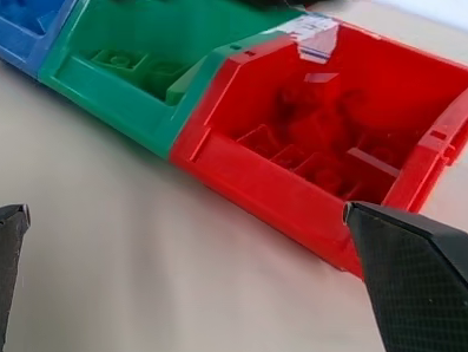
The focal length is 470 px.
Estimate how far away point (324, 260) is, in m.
0.24
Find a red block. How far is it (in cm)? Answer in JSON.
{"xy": [289, 149], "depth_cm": 26.9}
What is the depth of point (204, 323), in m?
0.21
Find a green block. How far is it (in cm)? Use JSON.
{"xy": [134, 60], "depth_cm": 33.4}
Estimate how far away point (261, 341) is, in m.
0.20
